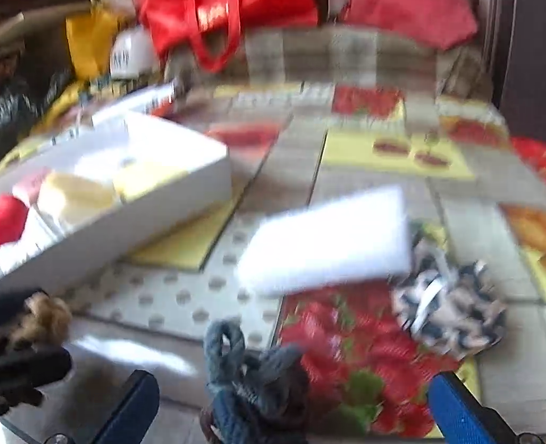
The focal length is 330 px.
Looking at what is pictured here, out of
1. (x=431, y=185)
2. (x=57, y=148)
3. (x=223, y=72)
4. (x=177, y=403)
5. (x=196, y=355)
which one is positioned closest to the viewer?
(x=177, y=403)

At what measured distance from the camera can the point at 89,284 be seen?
193 mm

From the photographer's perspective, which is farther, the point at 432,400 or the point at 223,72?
the point at 223,72

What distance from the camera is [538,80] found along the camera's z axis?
48.5cm

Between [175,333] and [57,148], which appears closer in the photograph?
[175,333]

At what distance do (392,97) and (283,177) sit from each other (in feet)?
0.949

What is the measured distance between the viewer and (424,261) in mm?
136

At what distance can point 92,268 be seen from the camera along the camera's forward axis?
19.7cm

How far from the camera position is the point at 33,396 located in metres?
0.095

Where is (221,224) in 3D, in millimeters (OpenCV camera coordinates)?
(-38, 1, 238)

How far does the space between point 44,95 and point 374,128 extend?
101.6 cm

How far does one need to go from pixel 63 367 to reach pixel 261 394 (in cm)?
8.7

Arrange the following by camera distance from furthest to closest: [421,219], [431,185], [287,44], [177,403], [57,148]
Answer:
[287,44] > [57,148] > [431,185] > [421,219] > [177,403]

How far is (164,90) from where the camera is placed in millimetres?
450

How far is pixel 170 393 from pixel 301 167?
0.751ft

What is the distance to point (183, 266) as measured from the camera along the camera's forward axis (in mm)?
202

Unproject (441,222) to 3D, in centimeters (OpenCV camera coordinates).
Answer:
(12.4, -0.3, 22.1)

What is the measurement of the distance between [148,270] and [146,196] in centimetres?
4.9

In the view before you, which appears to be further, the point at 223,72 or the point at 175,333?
the point at 223,72

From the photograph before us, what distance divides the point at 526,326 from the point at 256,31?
0.700m

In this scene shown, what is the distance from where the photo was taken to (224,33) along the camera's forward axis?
624 mm

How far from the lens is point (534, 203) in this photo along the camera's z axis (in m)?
0.239

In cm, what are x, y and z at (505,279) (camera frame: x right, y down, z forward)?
(14.8, 3.1, 16.8)
